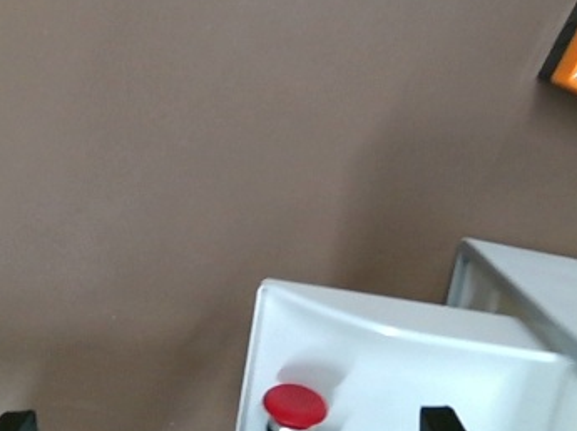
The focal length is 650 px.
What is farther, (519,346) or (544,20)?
(544,20)

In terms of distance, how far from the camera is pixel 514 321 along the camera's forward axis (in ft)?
1.22

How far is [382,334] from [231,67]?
0.26m

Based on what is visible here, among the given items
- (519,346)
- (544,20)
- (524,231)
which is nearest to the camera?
(519,346)

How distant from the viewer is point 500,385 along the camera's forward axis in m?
0.39

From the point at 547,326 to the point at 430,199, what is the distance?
0.624 ft

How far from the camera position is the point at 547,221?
53.3 centimetres

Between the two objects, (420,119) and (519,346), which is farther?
(420,119)

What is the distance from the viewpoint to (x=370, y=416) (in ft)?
1.32

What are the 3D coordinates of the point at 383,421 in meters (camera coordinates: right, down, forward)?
(0.058, 0.126, 0.404)

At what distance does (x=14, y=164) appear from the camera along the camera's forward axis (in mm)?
527

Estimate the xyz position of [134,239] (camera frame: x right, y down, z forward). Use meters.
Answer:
(-0.129, 0.020, 0.542)

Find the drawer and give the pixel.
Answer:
[435, 401]

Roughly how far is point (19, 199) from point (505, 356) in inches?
15.77

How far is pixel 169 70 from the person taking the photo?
0.51 m

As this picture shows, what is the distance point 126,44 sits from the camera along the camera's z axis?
502 mm

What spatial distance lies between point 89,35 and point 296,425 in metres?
0.33

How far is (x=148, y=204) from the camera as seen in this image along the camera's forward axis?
53.4 cm
